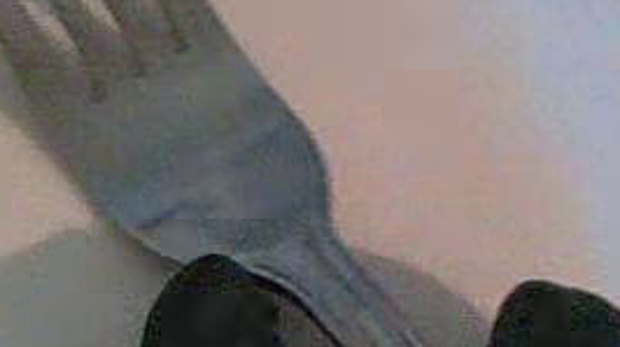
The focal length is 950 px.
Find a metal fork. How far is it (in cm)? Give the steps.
Position in the image: (187, 152)
Endpoints: (129, 232), (300, 123)
Span in pixels = sqrt((300 - 129)^2 + (232 - 123)^2) = 203 px
Actual span ≈ 2.4 cm
Depth = focal length * actual span / span in pixels = 950 * 2.4 / 203 = 11.2 cm
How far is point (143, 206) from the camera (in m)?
0.110
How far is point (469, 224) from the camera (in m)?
0.115
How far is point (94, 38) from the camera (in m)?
0.116
